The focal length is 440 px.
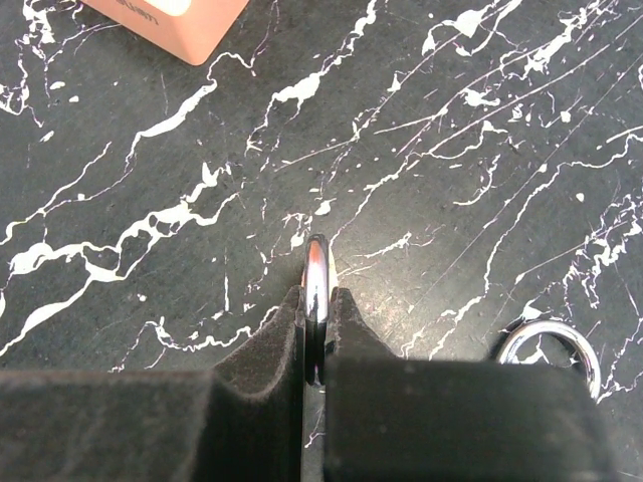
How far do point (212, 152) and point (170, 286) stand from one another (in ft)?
0.24

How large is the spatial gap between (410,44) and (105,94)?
171mm

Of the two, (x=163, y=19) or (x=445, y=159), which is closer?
(x=163, y=19)

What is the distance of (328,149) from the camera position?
0.24m

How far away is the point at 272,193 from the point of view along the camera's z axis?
23.3 cm

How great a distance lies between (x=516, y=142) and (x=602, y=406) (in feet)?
0.80

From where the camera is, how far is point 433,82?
0.25m

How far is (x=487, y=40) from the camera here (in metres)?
0.25

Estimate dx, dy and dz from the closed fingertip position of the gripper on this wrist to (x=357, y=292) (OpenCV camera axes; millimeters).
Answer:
(19, 8, 77)

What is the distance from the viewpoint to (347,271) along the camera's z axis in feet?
0.75

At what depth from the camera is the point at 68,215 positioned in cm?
22.6

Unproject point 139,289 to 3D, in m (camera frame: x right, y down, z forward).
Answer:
(-0.091, 0.024, 0.221)

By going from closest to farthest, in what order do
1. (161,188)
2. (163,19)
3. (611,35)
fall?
(163,19)
(161,188)
(611,35)

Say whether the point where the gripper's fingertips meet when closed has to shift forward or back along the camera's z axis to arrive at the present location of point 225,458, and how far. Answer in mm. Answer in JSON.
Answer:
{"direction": "back", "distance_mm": 97}

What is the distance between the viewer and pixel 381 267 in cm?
22.9

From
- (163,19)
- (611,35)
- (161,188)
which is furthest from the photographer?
(611,35)

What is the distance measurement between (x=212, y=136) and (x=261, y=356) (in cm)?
17.6

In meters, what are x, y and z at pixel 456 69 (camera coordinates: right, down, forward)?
(0.079, -0.100, 0.250)

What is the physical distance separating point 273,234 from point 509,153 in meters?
0.14

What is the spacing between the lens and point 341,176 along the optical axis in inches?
9.28

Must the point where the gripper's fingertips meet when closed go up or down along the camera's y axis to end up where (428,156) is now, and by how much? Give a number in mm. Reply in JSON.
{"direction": "up", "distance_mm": 66}

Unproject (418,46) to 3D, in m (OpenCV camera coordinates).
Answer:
(0.057, -0.113, 0.251)

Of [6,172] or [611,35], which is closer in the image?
[6,172]

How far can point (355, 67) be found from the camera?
0.25m

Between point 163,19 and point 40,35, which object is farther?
point 40,35

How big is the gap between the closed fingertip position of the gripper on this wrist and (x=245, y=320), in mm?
84

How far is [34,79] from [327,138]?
157mm
